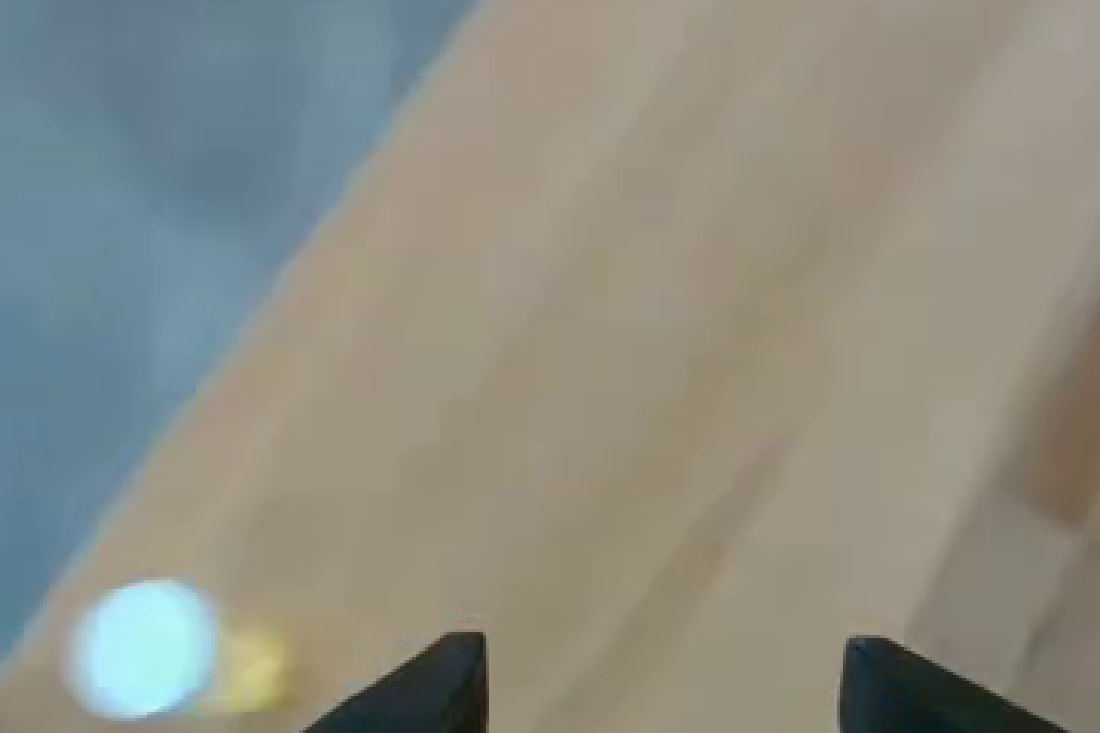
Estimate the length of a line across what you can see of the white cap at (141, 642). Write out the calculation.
Real size ≈ 2.6 cm
Edges: (128, 589), (159, 710)
Apparent size = √((159 - 128)² + (710 - 589)²) = 125 px
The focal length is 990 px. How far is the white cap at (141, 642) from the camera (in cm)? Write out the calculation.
Distance from the camera = focal length × real size / apparent size = 990 × 2.6 / 125 = 20.6 cm
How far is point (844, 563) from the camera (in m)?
0.26
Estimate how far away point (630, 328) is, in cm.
27.6
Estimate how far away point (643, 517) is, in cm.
26.2
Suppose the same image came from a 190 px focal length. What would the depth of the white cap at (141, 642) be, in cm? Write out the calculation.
Distance from the camera = focal length × real size / apparent size = 190 × 2.6 / 125 = 4.0 cm
